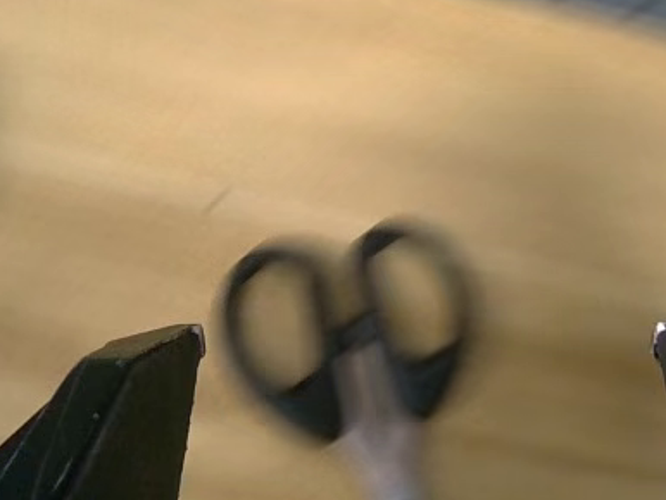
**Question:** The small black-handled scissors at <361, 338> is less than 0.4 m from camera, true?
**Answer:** yes

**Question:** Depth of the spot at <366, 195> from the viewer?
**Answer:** Somewhere near 0.197 m.

